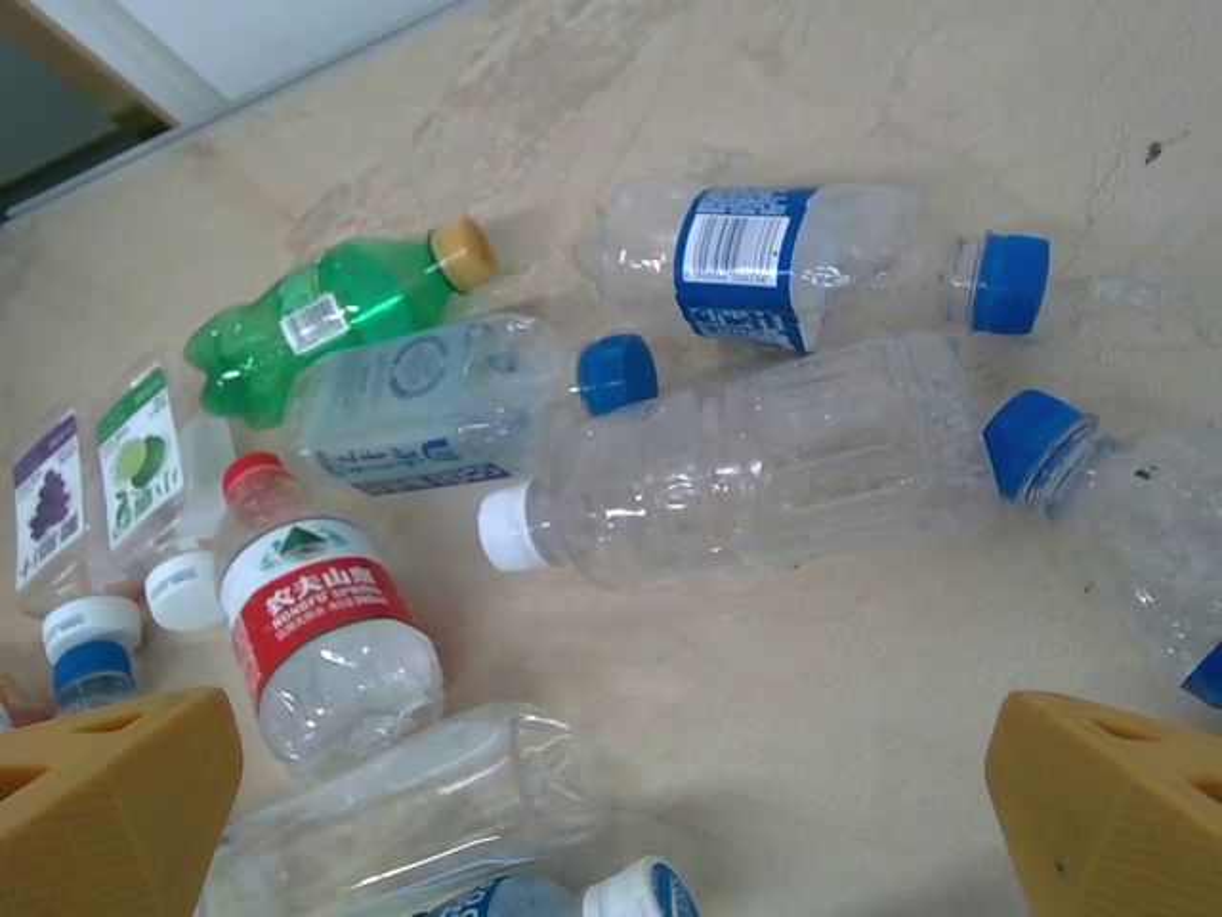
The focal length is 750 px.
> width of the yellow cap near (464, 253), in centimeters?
2.5
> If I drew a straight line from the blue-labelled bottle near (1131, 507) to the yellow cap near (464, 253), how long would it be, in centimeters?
26.5
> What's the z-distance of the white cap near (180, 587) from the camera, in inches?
13.2
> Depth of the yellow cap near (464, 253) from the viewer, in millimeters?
334
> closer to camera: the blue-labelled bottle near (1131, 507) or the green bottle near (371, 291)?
blue-labelled bottle
